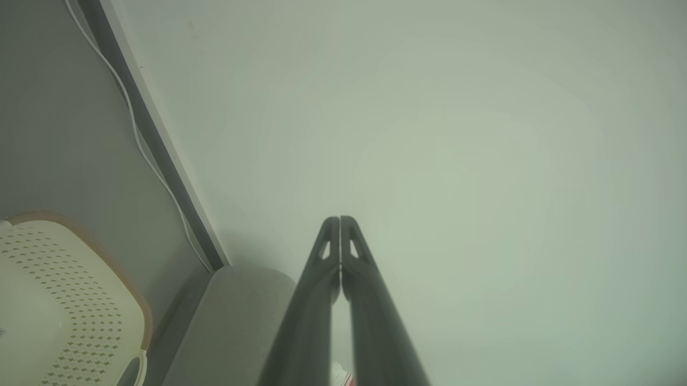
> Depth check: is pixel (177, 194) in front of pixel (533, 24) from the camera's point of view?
No
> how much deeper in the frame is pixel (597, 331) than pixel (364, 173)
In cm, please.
32.5cm
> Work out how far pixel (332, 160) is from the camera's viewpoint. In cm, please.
66.4cm
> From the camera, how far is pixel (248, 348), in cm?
56.0cm
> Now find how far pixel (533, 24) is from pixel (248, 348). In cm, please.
88.8cm
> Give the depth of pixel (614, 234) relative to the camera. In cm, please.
74.9cm
